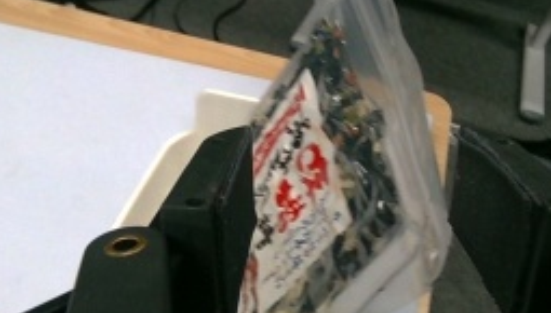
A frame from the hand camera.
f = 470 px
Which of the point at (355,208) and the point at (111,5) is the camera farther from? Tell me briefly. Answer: It would be the point at (111,5).
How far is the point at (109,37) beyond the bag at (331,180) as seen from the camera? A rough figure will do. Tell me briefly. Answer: The point at (109,37) is 32 centimeters farther back.
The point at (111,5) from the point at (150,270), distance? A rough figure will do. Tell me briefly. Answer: They're about 169 centimeters apart.
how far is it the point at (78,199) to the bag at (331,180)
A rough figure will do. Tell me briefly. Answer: It's about 24 centimeters.
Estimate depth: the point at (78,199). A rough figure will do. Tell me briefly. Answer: It's about 38 centimeters away.
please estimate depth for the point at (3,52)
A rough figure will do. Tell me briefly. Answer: Maybe 48 centimeters.
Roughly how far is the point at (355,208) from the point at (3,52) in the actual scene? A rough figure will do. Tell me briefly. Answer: Straight line: 44 centimeters.
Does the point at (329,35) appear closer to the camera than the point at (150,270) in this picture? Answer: No.
